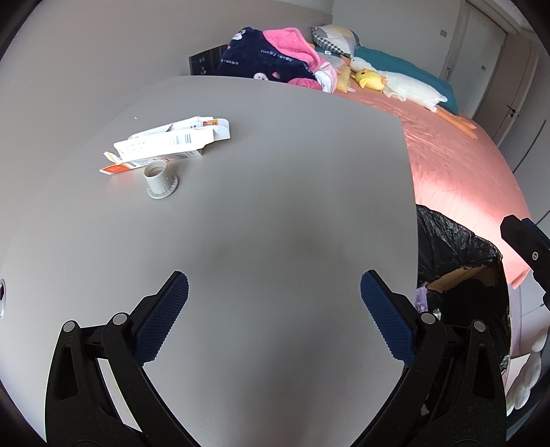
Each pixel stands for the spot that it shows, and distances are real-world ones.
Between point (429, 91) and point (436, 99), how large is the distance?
85 millimetres

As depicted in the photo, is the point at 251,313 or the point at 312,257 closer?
the point at 251,313

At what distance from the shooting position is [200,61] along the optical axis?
1.370 feet

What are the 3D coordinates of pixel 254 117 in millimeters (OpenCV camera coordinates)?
(-29, -135, 262)

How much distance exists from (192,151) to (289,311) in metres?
0.17

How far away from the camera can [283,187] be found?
0.638ft

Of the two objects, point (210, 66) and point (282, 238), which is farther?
point (210, 66)

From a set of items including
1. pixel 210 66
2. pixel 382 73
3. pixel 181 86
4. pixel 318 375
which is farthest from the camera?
pixel 382 73

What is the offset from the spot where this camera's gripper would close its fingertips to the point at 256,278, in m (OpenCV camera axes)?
(-0.014, 0.008, 0.016)

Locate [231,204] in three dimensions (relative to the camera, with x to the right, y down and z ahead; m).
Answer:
(-0.038, -0.012, 0.181)

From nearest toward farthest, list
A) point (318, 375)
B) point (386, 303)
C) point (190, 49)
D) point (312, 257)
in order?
point (386, 303) < point (318, 375) < point (312, 257) < point (190, 49)

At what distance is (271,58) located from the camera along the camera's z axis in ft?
1.38

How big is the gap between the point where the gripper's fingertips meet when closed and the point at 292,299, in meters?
0.03

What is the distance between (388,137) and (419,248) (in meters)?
0.23

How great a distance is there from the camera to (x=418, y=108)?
3.508 feet

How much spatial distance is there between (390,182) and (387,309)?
17.6 cm

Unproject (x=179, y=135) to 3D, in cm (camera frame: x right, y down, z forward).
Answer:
(-8.9, -7.6, 17.0)

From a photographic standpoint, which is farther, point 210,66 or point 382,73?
point 382,73

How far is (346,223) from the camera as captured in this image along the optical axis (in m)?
0.18

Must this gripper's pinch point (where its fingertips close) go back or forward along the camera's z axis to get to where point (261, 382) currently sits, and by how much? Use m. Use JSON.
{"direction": "back", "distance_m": 0.024}

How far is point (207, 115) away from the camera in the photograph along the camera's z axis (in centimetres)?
26.5

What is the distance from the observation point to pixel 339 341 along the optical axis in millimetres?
124

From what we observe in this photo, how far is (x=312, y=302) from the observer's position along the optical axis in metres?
0.14

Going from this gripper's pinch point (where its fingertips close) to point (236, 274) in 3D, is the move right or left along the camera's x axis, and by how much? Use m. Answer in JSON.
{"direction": "left", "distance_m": 0.028}

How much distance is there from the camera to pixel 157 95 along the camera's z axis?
0.32m

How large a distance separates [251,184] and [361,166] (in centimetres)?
12.4

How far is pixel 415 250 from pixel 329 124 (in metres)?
0.20
